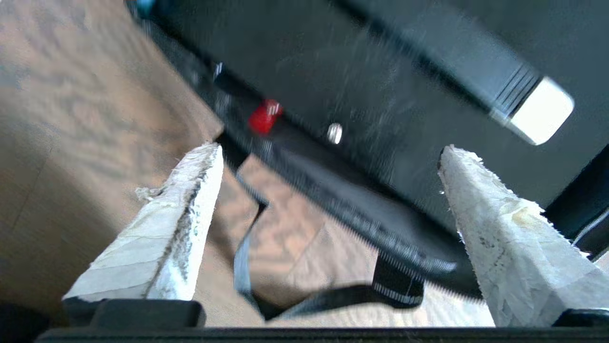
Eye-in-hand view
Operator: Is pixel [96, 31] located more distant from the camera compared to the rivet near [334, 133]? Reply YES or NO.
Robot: YES
